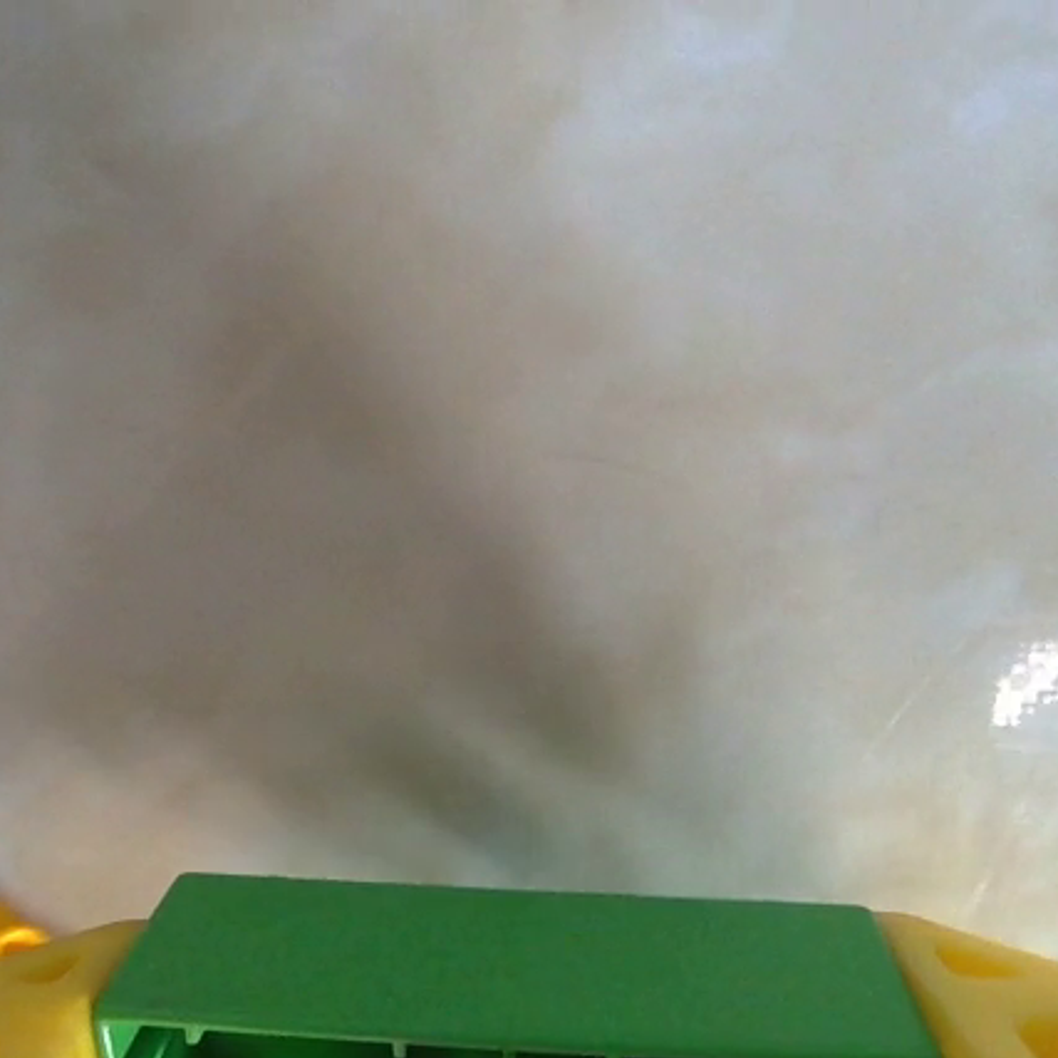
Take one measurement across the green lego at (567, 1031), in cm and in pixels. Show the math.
True size ≈ 6.3 cm
Edge pixels: (97, 1031), (927, 1031)
Size in the image = 927 - 97 = 830 px
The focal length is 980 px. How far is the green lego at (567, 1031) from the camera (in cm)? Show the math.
Distance = focal length · true size / size in the image = 980 · 6.3 / 830 = 7.4 cm
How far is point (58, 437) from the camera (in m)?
0.100
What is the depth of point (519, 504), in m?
0.095
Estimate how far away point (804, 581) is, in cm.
9.4
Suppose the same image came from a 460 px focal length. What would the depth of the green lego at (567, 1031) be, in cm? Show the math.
Distance = focal length · true size / size in the image = 460 · 6.3 / 830 = 3.5 cm
